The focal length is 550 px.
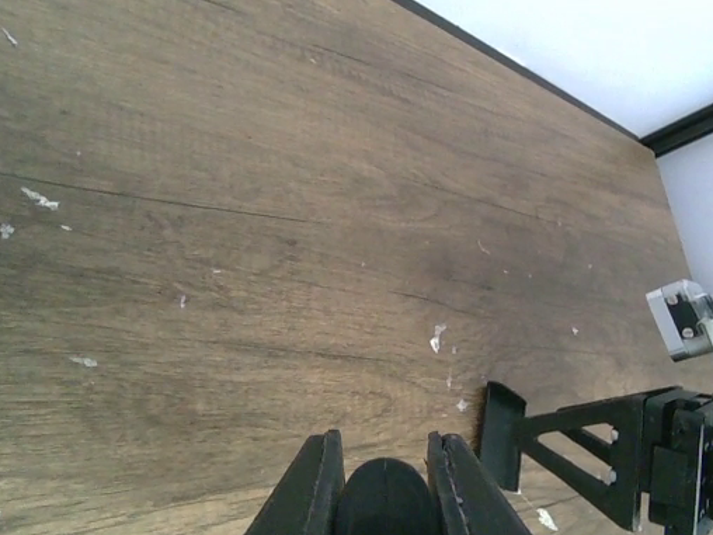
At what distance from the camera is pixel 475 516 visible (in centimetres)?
6.5

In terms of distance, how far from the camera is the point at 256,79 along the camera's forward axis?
0.334 m

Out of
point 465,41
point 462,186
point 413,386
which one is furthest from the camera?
point 465,41

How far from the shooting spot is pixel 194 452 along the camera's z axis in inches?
9.49

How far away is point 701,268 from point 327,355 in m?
0.652

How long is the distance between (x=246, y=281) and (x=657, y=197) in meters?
0.628

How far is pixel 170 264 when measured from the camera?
26.2 centimetres

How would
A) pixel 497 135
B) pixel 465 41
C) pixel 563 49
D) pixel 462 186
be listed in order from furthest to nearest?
pixel 563 49, pixel 465 41, pixel 497 135, pixel 462 186

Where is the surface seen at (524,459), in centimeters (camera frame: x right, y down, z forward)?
(11.6, 13.3, 37.4)

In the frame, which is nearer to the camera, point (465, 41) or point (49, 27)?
point (49, 27)

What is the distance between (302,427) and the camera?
27.7cm

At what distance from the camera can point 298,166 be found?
333 mm

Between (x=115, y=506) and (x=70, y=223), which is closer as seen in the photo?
(x=115, y=506)

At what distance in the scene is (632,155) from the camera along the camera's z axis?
27.55 inches

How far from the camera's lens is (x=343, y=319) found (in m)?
0.316

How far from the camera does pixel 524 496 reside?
0.362 metres

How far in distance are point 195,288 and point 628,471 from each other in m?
0.232

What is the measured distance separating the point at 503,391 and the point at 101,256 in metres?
0.266

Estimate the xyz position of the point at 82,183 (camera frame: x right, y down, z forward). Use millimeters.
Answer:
(-122, -38, 249)

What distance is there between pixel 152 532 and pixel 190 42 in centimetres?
24.9

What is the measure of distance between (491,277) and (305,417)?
0.661ft

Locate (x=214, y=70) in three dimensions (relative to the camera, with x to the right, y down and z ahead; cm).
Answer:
(-8.1, -11.2, 31.6)

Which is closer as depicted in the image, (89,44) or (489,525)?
(489,525)
